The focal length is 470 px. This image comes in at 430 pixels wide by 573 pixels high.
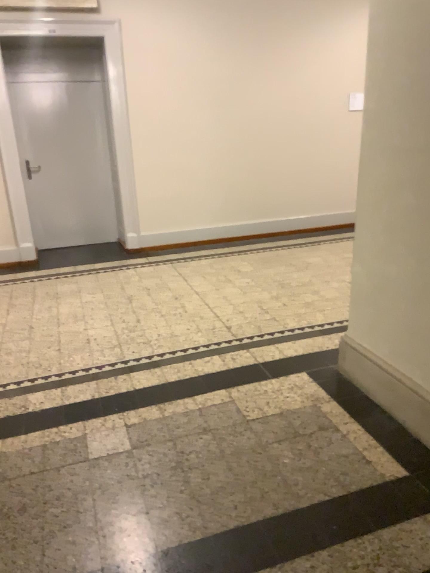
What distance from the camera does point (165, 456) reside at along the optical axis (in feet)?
7.23

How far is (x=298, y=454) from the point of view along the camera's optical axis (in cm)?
218

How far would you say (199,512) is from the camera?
74.1 inches

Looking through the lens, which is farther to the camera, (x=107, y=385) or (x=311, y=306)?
(x=311, y=306)

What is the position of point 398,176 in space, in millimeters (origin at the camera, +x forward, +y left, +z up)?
(2199, -862, 483)

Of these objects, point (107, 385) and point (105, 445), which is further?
point (107, 385)

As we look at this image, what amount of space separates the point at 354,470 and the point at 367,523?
0.29 metres

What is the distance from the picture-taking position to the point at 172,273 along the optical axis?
4840mm

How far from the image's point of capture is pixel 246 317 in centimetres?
368

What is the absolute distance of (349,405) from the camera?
2.54 meters

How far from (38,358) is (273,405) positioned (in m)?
1.64

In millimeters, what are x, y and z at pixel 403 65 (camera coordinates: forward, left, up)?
(2078, -834, 951)

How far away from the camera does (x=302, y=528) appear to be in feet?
5.89

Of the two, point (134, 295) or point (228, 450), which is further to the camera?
point (134, 295)

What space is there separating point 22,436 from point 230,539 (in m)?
1.21

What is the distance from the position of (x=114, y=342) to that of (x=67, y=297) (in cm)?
115

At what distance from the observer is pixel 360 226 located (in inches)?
100

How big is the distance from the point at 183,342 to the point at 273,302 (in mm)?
1002

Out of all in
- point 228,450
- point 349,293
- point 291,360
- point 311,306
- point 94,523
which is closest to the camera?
point 94,523

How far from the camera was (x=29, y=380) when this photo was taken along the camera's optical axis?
9.53 ft

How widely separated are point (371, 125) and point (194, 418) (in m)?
1.74

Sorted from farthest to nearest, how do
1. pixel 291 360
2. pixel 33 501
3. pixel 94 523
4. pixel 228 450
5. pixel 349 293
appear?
1. pixel 291 360
2. pixel 349 293
3. pixel 228 450
4. pixel 33 501
5. pixel 94 523

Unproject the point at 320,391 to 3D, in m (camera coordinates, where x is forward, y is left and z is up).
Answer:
(2.67, -0.60, -0.63)
